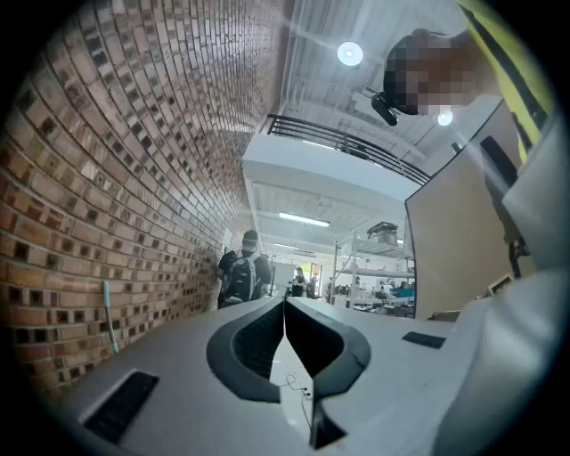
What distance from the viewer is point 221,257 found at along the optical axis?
5.076ft

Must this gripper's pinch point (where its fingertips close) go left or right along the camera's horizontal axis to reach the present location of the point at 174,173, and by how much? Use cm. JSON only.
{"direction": "left", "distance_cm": 62.0}

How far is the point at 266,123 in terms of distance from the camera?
6.907ft

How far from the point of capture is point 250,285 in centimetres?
125.5

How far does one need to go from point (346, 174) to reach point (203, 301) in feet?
7.720

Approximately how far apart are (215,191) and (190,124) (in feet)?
2.073

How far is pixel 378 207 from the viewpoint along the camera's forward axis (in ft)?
6.835

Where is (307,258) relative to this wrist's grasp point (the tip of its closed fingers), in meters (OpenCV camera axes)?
(0.738, 0.977, 4.356)

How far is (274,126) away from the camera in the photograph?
77.96 inches

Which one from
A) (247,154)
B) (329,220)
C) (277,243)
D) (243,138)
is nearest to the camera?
(243,138)

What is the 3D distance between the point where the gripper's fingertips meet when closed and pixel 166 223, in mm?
849

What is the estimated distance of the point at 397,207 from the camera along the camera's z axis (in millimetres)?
2002

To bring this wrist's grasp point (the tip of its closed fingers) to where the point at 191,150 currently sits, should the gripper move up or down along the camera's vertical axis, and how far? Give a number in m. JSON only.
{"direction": "up", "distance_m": 0.531}

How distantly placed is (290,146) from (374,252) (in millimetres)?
1941

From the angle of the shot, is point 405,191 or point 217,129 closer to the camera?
point 217,129

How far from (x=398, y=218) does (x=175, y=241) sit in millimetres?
3410

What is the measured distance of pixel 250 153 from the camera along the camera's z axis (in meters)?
1.571

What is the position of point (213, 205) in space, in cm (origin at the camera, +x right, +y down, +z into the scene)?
(-65.7, -21.1, 112.5)

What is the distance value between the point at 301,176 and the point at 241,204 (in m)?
0.974

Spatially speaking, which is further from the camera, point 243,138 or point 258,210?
point 258,210

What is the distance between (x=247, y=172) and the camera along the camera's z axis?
1.732 metres

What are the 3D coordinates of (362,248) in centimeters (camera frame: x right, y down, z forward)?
(105.1, 26.7, 167.6)

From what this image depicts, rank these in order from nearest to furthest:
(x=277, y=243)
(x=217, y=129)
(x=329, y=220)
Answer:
(x=217, y=129) < (x=329, y=220) < (x=277, y=243)

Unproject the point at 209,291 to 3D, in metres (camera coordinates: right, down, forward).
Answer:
(-0.850, 0.709, 1.307)

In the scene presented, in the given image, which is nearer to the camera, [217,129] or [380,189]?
[217,129]

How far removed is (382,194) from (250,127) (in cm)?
212.3

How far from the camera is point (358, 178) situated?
1751mm
